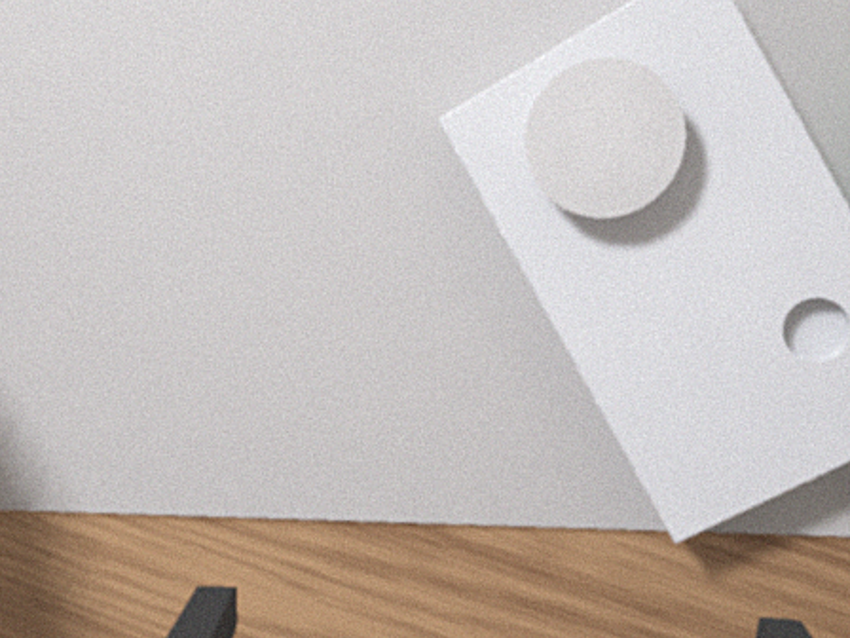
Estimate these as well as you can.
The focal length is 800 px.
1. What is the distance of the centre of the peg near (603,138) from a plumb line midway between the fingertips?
4 inches
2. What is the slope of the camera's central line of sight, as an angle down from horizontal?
78°
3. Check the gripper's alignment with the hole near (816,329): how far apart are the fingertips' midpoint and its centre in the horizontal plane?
3 inches
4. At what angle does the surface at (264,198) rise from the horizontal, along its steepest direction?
0°
